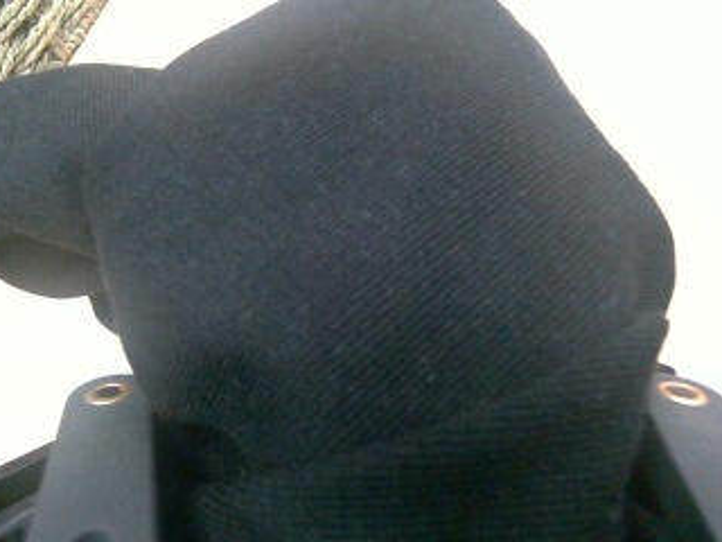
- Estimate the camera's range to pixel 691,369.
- roughly 0.125 metres
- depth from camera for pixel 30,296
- roughly 0.131 metres
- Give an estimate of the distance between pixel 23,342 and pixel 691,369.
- roughly 0.171 metres
